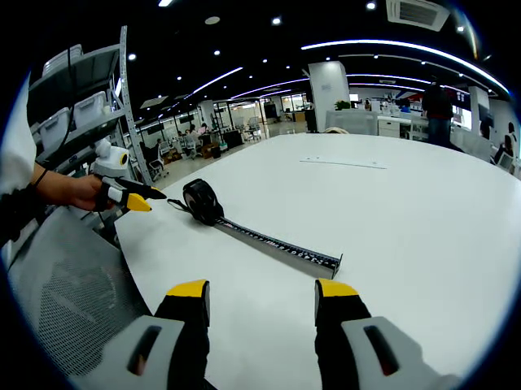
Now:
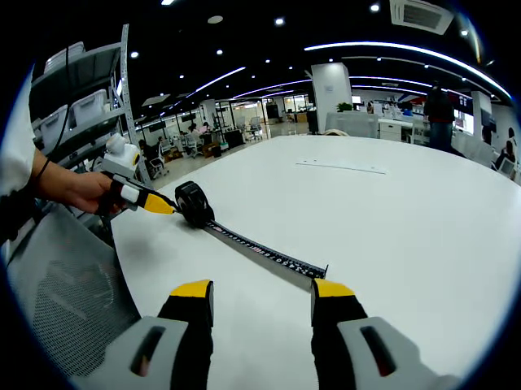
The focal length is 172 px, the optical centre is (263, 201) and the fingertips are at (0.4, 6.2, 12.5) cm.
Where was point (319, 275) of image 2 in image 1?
[334, 264]
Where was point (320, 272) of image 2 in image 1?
[335, 261]
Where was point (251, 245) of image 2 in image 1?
[265, 239]
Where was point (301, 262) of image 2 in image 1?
[316, 252]
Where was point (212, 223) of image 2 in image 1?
[222, 219]
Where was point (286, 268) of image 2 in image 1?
[302, 259]
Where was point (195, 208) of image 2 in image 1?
[205, 205]
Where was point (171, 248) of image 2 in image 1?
[180, 245]
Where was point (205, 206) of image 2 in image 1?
[214, 203]
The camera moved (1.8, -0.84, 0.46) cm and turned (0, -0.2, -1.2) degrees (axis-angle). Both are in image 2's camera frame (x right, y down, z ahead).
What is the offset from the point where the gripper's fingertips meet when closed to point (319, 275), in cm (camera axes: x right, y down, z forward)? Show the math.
Match in image 1: (334, 264)
Lens distortion: too large to triangulate
Estimated depth: about 17.3 cm
Right of the camera: about 6.2 cm
Down from the camera: about 8.3 cm
Offset = (right, down, depth) - fingertips = (6.2, 8.3, 17.3) - (0.4, 6.2, 12.5) = (5.8, 2.1, 4.8) cm
Between the fingers? no
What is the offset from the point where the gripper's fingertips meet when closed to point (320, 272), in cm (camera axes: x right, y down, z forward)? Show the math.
Match in image 1: (335, 261)
Lens distortion: too large to triangulate
Estimated depth: about 17.6 cm
Right of the camera: about 6.5 cm
Down from the camera: about 8.1 cm
Offset = (right, down, depth) - fingertips = (6.5, 8.1, 17.6) - (0.4, 6.2, 12.5) = (6.1, 1.9, 5.1) cm
Between the fingers? no
